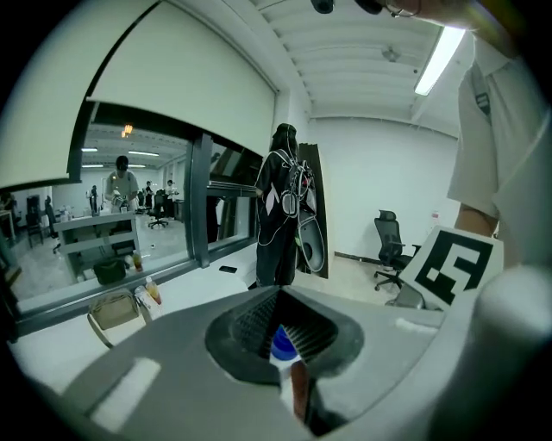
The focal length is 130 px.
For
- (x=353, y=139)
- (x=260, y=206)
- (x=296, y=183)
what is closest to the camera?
(x=296, y=183)

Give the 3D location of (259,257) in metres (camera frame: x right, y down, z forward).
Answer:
(-0.155, 0.316, 1.074)

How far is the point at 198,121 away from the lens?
72.7 cm

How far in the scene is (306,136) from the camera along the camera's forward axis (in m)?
2.177

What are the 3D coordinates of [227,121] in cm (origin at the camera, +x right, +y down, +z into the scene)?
(-44.0, -86.5, 94.0)

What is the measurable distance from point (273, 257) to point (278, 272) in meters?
0.199

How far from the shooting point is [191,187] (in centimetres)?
93.6

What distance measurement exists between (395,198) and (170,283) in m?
3.139

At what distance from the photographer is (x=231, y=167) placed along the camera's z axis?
47.80 inches

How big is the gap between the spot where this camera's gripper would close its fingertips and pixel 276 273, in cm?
111.3

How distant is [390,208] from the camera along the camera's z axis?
6.087ft

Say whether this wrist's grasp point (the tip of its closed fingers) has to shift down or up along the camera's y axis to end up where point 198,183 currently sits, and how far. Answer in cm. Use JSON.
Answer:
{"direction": "up", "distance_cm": 34.2}

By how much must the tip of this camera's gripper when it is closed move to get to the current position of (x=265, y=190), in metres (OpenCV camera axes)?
(-0.103, -0.280, 0.875)

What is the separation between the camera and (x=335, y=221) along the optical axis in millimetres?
2355

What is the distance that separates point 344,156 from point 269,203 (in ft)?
6.573

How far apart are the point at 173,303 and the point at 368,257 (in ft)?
9.297

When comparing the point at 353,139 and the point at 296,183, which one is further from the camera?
the point at 353,139

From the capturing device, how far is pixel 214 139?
93.2cm

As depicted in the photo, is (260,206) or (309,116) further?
(309,116)

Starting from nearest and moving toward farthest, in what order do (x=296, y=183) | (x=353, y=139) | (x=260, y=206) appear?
(x=296, y=183) < (x=260, y=206) < (x=353, y=139)

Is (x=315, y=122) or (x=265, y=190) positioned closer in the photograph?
(x=265, y=190)

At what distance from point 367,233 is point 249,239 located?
2.062 m

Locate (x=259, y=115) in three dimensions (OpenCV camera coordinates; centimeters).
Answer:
(-21.4, -122.4, 127.5)

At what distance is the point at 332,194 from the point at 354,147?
0.971 m

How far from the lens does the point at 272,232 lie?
1.009 metres

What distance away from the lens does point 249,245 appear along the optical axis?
1.699 metres

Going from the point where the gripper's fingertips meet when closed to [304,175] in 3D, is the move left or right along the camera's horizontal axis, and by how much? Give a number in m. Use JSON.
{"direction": "right", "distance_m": 0.185}
